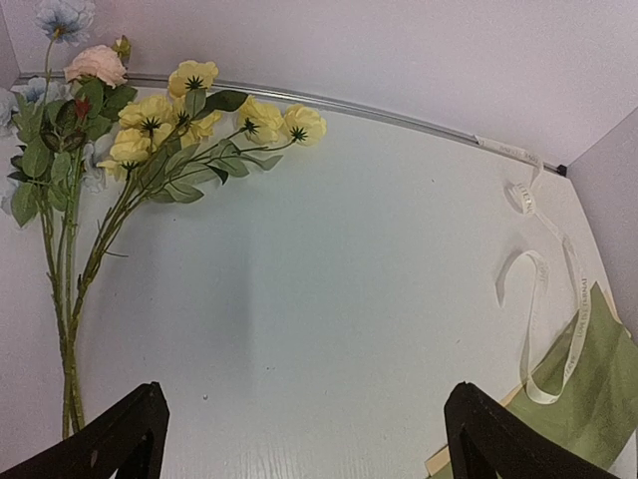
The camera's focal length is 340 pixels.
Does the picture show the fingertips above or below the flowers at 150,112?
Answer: below
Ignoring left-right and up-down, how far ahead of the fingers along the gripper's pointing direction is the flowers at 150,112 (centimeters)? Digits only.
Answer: 27.7
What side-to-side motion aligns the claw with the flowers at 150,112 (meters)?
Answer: left by 0.171
